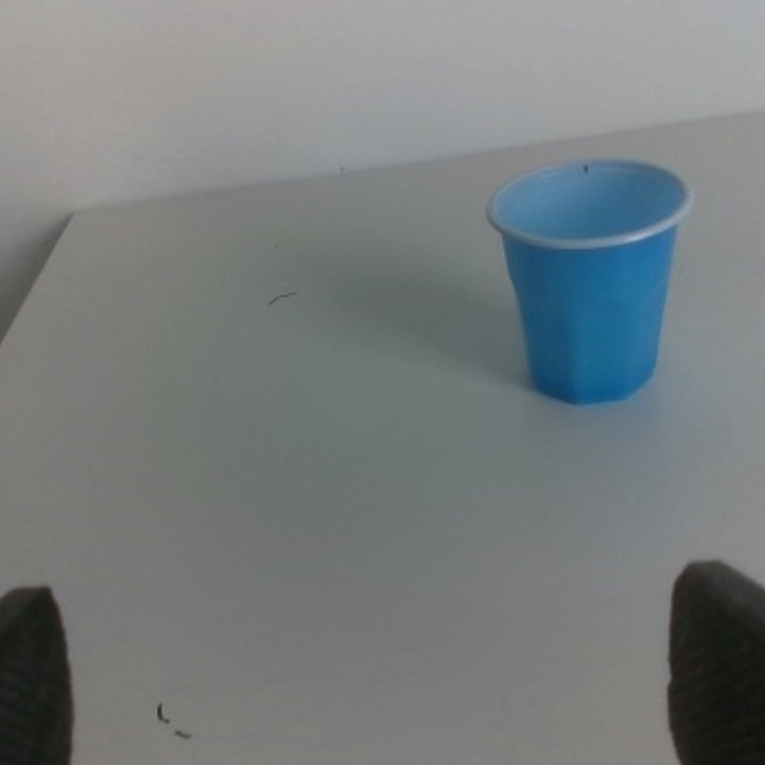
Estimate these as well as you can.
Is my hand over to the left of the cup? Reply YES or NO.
YES
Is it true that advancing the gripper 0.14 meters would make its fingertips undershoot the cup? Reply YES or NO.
YES
